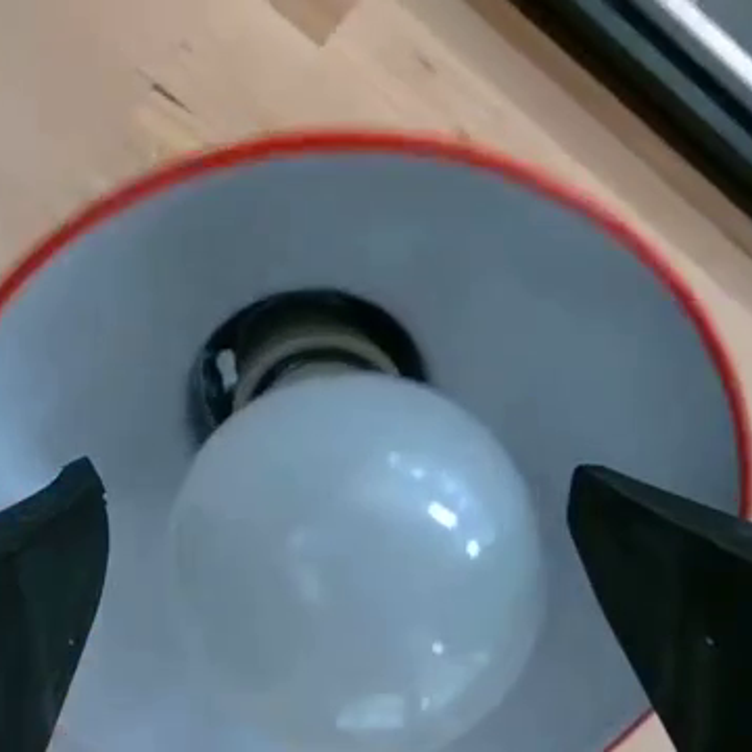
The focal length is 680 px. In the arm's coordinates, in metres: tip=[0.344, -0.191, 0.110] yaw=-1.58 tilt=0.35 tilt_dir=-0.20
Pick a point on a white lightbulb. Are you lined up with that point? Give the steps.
White lightbulb: pixel (356, 548)
Spot straight below the gripper: (347, 496)
Gap right in the image ~ 0.000 m
Gap up in the image ~ -0.006 m
Image right, in the arm's axes = (cos(yaw), sin(yaw)) = (cos(-1.58), sin(-1.58)) = (-0.009, -1.000)
Image up, in the arm's axes = (-sin(yaw), cos(yaw)) = (1.000, -0.009)
Move = gap right * image right + gap up * image up = 0.000 * (-0.009, -1.000) + (-0.006) * (1.000, -0.009) = (-0.006, 0.000) m
New position = tip + move = (0.344, -0.191) + (-0.006, 0.000) = (0.338, -0.191) m
Distance to move = sqrt((-0.006)**2 + 0.000**2) = 0.006 m
Lined up (within 0.02 m)? 0.006 < 0.02, so yes
